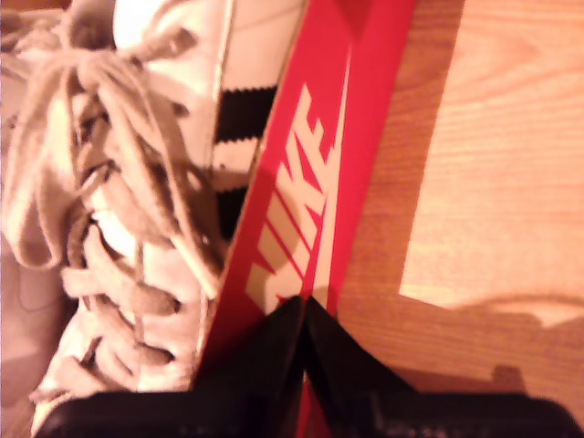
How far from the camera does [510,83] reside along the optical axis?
179 mm

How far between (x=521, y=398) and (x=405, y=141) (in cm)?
14.8

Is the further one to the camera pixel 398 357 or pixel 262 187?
pixel 398 357

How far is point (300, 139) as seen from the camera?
4.76 inches

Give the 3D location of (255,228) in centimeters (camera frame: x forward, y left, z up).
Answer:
(10.7, 1.1, -0.2)

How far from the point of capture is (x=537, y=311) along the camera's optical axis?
0.147 meters

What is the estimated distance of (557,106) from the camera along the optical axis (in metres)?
0.168

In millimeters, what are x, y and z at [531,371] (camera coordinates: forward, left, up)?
(142, -79, -52)

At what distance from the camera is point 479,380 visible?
0.482 ft

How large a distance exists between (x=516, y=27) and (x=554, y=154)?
0.213 ft

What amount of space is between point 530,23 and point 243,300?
17.7 centimetres

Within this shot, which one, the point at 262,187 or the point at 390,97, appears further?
the point at 390,97

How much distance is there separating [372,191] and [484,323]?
71 millimetres

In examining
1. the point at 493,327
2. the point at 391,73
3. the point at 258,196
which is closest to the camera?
the point at 258,196

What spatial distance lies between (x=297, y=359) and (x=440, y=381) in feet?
0.240

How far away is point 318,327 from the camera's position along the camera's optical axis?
0.107 metres

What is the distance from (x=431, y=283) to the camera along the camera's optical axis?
6.53 inches

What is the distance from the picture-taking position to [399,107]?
7.76 inches

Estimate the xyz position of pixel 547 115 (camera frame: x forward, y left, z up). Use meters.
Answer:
(0.168, -0.101, 0.042)

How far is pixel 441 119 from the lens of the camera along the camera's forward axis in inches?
7.34

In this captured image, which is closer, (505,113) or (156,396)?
(156,396)

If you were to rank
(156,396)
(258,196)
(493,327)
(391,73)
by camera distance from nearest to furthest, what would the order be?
(156,396) < (258,196) < (493,327) < (391,73)

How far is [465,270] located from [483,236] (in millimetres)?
15
